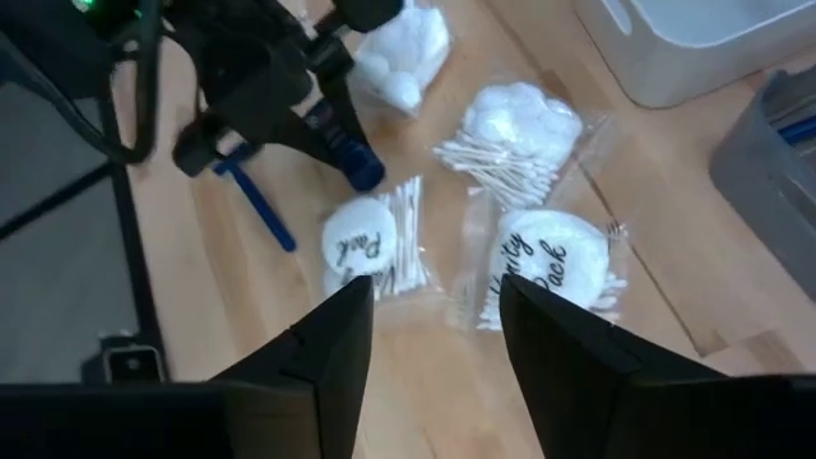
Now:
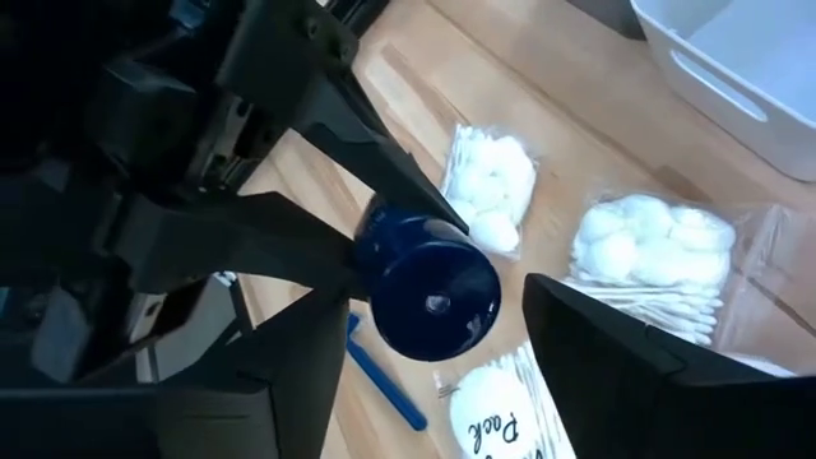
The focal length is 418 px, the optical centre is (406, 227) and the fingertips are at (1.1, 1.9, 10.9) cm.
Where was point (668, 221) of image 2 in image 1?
[542, 106]
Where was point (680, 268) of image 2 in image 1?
[538, 144]
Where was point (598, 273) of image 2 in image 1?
[478, 137]
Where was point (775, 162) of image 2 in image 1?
[624, 82]
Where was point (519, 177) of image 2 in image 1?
[434, 47]
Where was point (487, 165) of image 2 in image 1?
[410, 30]
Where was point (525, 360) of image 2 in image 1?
[401, 197]
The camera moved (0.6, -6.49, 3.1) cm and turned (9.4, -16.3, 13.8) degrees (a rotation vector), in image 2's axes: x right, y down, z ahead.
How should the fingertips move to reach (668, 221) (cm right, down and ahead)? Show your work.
In image 1: (542, 106)
Lens distortion: small
Corrected for the turn = (542, 106) rotated by (-9.4, 16.3, -13.8) degrees = (651, 120)
Shift in y = 120 - 221 = -101 px
Pixels from centre = 120 - 227 = -107 px
Depth = (focal length * move down - pixels from centre * move ahead) / shift = (418 * (-6.49) - (-107) * 3.1) / (-101) = (-2712.82 - (-331.7)) / (-101) = -2381.12 / (-101) = 23.6 cm
Right of the camera ≈ 15.0 cm
Down from the camera ≈ -0.4 cm
Offset = (right, down, depth) - fingertips = (15.0, -0.4, 23.6) - (1.1, 1.9, 10.9) = (13.9, -2.3, 12.7) cm
Would closing now pinch that exact spot? no
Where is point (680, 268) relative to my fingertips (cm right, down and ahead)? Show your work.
In image 1: (538, 144)
Lens distortion: small
Corrected for the turn = (538, 144) rotated by (-9.4, 16.3, -13.8) degrees = (660, 160)
Shift in y = 160 - 268 = -108 px
Pixels from centre = 160 - 227 = -67 px
Depth = (focal length * move down - pixels from centre * move ahead) / shift = (418 * (-6.49) - (-67) * 3.1) / (-108) = (-2712.82 - (-207.7)) / (-108) = -2505.12 / (-108) = 23.2 cm
Right of the camera ≈ 15.5 cm
Down from the camera ≈ 2.3 cm
Offset = (right, down, depth) - fingertips = (15.5, 2.3, 23.2) - (1.1, 1.9, 10.9) = (14.4, 0.4, 12.3) cm
Would closing now pinch that exact spot? no
